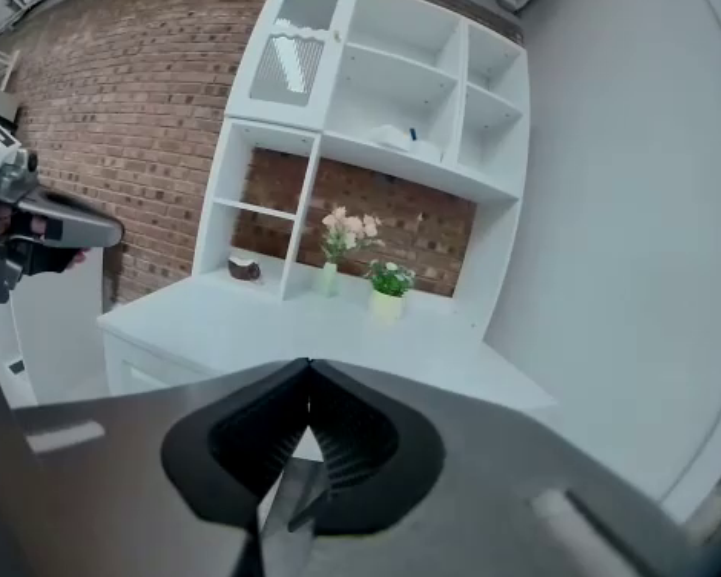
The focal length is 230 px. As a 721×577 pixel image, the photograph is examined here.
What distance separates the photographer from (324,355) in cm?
47.1

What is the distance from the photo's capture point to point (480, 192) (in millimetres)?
767

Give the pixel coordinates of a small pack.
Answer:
[402,138]

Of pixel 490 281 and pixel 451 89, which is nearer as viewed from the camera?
pixel 451 89

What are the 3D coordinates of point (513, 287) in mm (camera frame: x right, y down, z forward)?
(507, 11, 734)

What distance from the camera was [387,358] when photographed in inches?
21.25

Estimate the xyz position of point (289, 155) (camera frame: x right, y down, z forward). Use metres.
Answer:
(-0.276, -0.534, 0.805)

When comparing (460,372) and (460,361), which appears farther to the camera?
(460,361)

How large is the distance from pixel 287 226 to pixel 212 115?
1.993 ft

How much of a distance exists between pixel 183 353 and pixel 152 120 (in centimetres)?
113.1

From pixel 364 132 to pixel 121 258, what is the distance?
50.70 inches

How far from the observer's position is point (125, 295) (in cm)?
82.1

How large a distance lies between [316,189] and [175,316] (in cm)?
70.5

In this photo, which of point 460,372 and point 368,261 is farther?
point 368,261

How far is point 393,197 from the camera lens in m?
0.934

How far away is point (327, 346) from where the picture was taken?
51.0 centimetres

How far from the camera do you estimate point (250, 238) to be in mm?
876

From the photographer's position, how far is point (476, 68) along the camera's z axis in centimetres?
72.6
